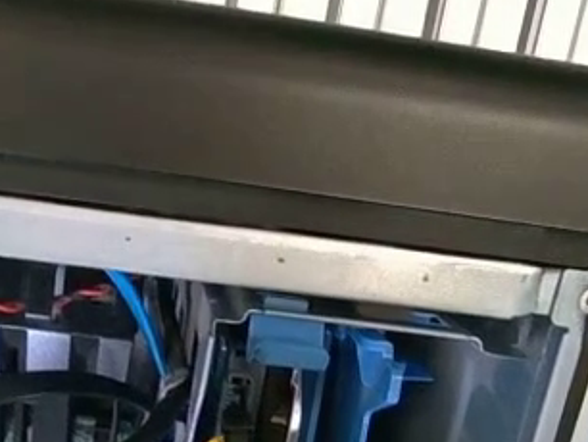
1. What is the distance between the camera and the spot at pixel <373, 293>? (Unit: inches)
around 5.8in
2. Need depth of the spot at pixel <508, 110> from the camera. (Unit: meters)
around 0.148m
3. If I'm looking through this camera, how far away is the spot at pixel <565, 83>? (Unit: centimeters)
around 15.2cm
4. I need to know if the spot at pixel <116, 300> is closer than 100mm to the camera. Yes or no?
no
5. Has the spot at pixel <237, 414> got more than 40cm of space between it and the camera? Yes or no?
no
